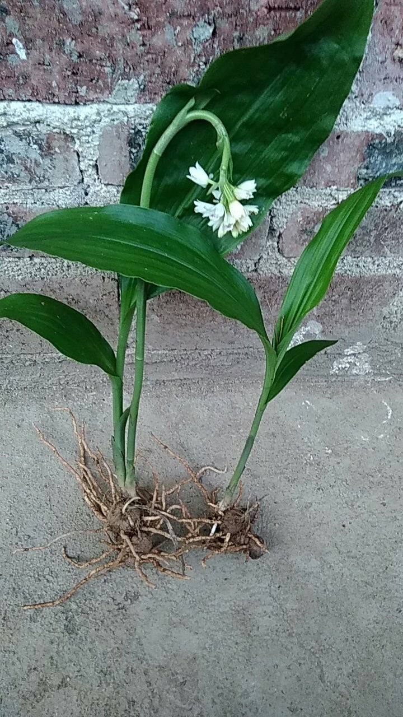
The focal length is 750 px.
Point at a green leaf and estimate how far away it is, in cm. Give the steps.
Pixel: (145, 254)
Edge pixels: (35, 217), (257, 299)
Size in pixels = sqrt((257 - 35)**2 + (299 - 217)**2) = 237 px
Physical size ~ 18.5 cm
Distance = focal length * physical size / size in pixels = 750 * 18.5 / 237 = 58.5 cm
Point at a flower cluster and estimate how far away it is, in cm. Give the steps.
Pixel: (224, 203)
Edge pixels: (189, 168), (249, 228)
Size in pixels = sqrt((249 - 189)**2 + (228 - 168)**2) = 85 px
Physical size ~ 7.0 cm
Distance = focal length * physical size / size in pixels = 750 * 7.0 / 85 = 61.8 cm
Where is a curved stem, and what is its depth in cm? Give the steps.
Pixel: (142, 285)
Edge pixels: (127, 486), (193, 99)
Size in pixels = sqrt((193 - 127)**2 + (486 - 99)**2) = 393 px
Physical size ~ 32.1 cm
Distance = focal length * physical size / size in pixels = 750 * 32.1 / 393 = 61.3 cm
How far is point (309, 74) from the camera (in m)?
0.66
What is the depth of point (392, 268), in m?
0.88
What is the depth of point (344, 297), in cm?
90.5
